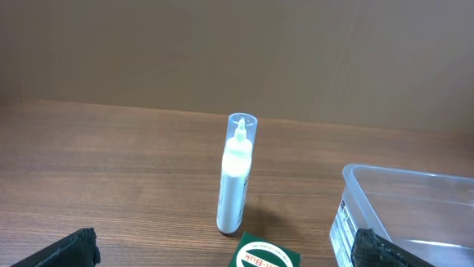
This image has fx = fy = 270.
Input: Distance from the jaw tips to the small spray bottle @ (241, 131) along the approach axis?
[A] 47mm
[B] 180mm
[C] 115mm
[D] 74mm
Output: [B]
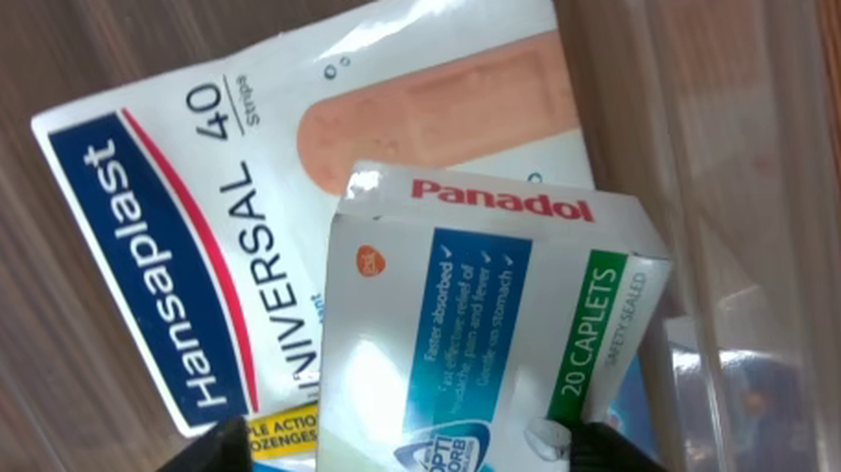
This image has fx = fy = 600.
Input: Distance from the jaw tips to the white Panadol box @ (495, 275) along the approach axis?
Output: 5mm
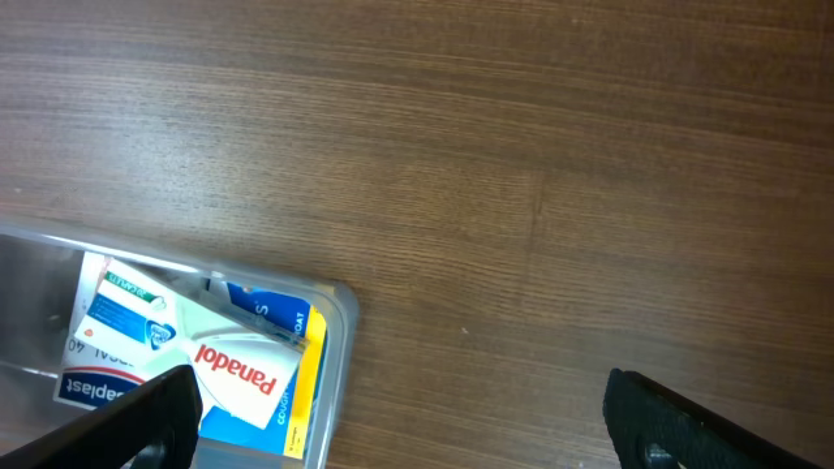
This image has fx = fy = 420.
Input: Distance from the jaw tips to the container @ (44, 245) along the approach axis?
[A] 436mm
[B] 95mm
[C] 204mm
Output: [C]
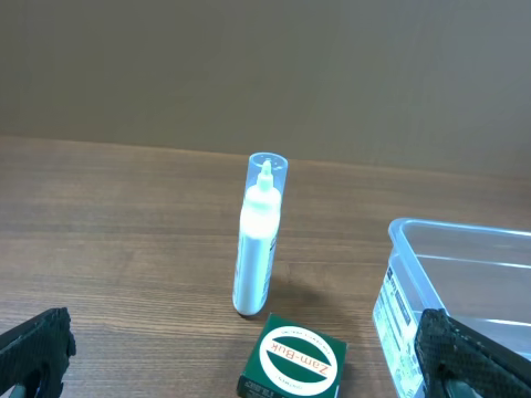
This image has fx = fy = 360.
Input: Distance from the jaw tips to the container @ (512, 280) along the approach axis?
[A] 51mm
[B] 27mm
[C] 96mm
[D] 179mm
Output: [D]
